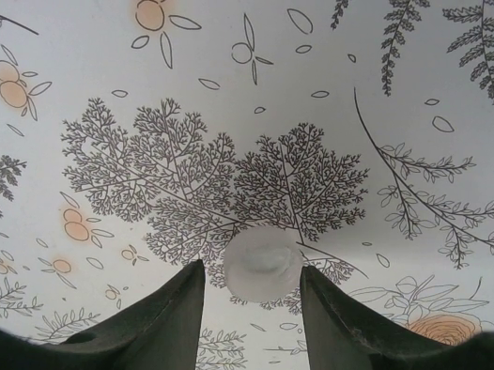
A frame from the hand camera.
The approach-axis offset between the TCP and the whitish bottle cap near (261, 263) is 5 millimeters.
